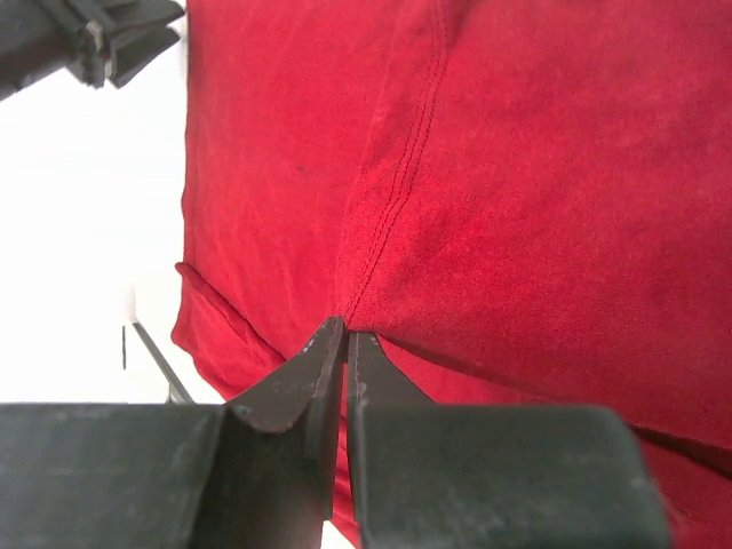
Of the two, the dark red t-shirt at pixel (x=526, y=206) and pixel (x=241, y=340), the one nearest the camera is the dark red t-shirt at pixel (x=526, y=206).
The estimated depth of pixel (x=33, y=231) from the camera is 602 mm.
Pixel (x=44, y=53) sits 368 mm from the camera.
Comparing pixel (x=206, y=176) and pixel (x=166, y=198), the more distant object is pixel (x=166, y=198).
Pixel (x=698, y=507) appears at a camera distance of 157 mm.
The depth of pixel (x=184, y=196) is 482 mm.
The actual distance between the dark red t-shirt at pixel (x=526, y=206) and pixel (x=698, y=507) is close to 126 mm.
